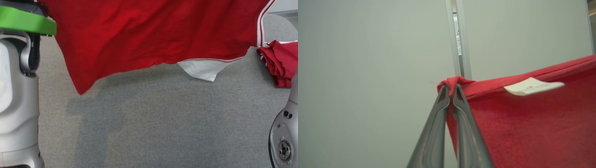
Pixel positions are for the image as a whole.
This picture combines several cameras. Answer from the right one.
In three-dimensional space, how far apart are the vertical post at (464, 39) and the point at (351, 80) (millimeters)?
approx 530 mm
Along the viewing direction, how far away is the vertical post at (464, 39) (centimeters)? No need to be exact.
54 cm.
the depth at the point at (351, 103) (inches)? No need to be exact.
Depth: 18 in.
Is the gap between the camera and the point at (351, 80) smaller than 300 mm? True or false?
false
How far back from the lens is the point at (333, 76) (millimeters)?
The depth is 444 mm.
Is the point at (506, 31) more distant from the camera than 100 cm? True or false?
false
